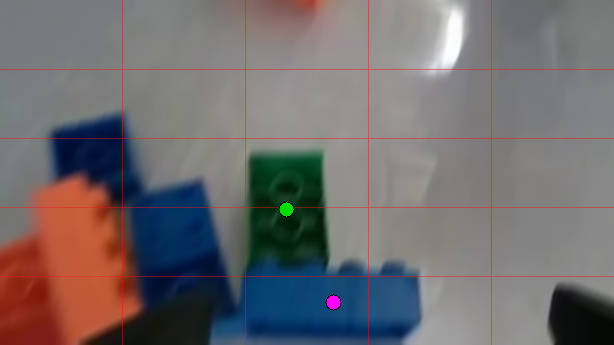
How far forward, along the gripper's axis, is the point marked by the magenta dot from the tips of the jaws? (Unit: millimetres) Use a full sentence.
Moving straight along its axis, the tool tip reaches the level of the point marked by the magenta dot after 53 millimetres.
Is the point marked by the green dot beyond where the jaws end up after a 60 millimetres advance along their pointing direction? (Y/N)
Y
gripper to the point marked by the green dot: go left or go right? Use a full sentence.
Relative to my fingers, the point marked by the green dot is on my left.
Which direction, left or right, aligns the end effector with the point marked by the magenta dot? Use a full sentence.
To reach the point marked by the magenta dot, the hand has to go left.
